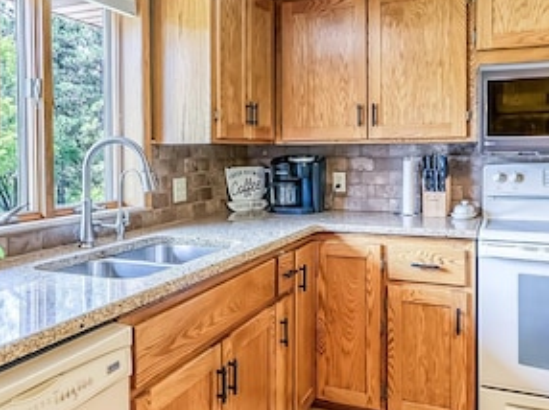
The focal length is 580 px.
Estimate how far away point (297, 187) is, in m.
3.051
